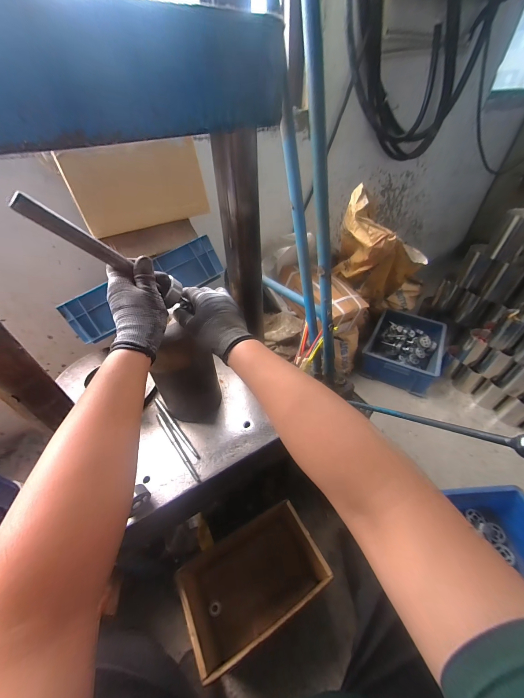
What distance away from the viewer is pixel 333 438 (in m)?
0.26

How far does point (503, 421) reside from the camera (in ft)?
3.34

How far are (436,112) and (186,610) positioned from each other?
1.87m

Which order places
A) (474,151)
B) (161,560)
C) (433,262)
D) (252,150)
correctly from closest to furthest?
1. (252,150)
2. (161,560)
3. (474,151)
4. (433,262)

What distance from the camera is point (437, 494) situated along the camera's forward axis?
0.23 meters

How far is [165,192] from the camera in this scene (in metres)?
0.68

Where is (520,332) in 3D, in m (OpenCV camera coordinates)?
(0.888, -0.058, 0.896)

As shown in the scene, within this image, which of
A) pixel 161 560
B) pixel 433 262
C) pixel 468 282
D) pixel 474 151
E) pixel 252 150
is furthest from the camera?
pixel 433 262

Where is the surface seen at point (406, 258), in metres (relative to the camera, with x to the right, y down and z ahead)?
(0.541, -0.341, 0.978)

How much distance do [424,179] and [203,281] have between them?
1.39 meters

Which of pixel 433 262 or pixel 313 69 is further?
pixel 433 262

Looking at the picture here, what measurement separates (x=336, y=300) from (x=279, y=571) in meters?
0.92

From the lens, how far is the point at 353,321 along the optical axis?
110.9cm

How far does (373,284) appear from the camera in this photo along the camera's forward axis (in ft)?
3.81

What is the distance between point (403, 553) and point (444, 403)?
111.3 centimetres

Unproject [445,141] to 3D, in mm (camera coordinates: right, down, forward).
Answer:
(849, -961, 1206)

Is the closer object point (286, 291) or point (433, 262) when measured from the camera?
point (286, 291)

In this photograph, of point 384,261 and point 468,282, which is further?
point 468,282

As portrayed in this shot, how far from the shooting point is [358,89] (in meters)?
0.91

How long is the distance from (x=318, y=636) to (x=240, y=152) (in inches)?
40.80

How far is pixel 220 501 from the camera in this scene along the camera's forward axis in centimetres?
75.5

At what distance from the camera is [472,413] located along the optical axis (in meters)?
1.07

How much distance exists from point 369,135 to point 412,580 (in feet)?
4.44
